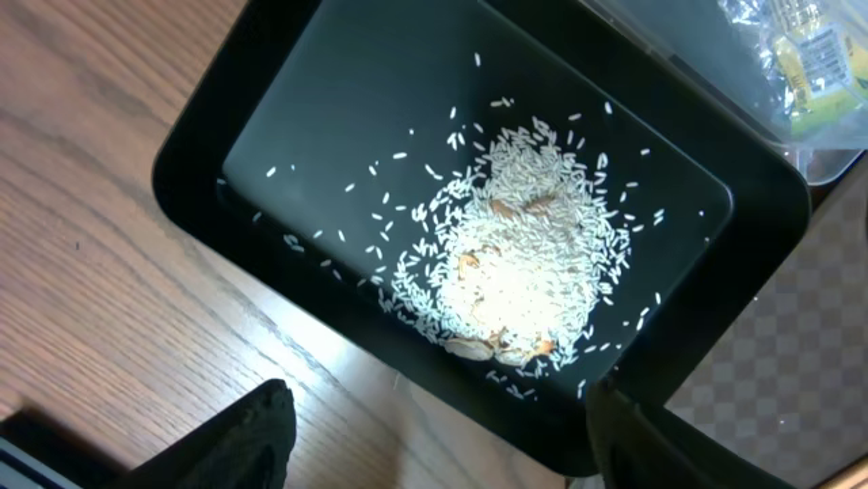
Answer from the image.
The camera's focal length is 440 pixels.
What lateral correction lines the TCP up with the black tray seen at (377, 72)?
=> left by 1.2 inches
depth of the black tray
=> 9.2 inches
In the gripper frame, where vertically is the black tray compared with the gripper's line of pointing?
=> up by 2.0 inches
